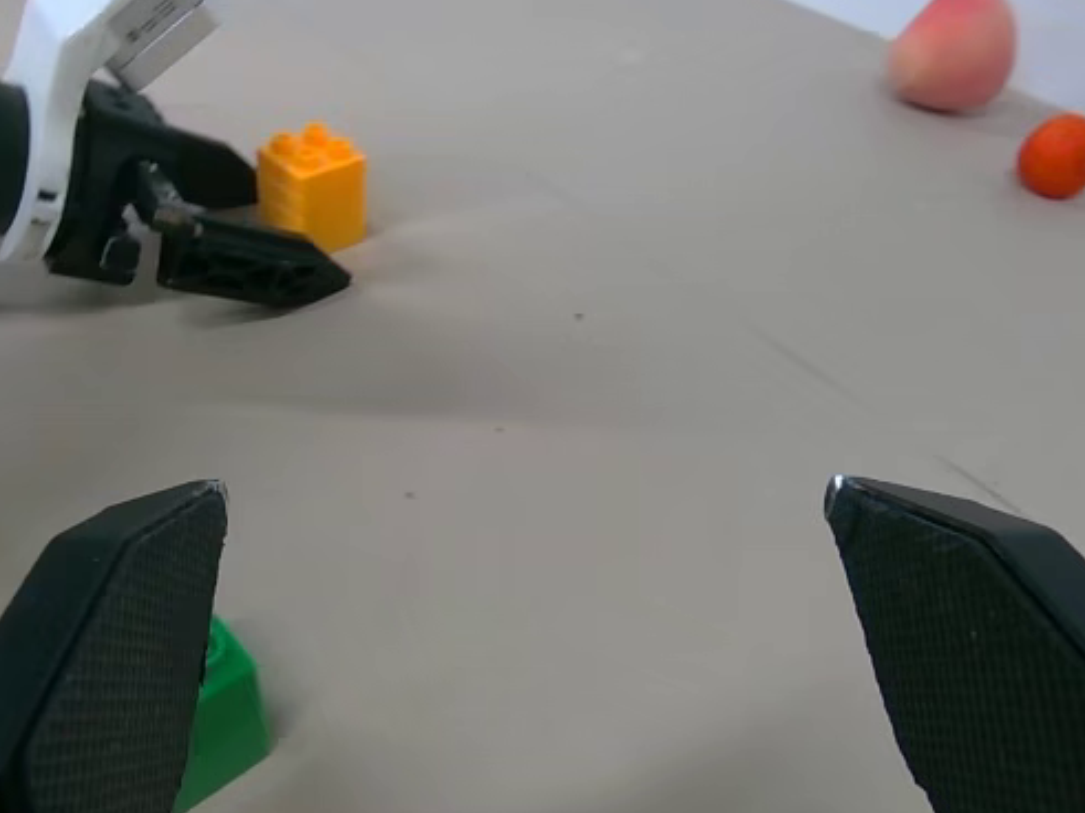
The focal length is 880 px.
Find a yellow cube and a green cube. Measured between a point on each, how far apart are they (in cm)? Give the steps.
Yellow cube: pixel (310, 171), depth ≈ 32.6 cm
Green cube: pixel (226, 734), depth ≈ 17.6 cm
Difference in the image plane ≈ 15.7 cm
Depth difference = 32.6 - 17.6 = 15.0 cm
Straight-line distance = √(difference in the image plane² + depth difference²) = √(15.7² + 15.0²) = 21.7 cm
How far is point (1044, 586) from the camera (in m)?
0.07
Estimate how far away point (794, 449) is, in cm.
27.9
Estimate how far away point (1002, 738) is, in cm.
7.2
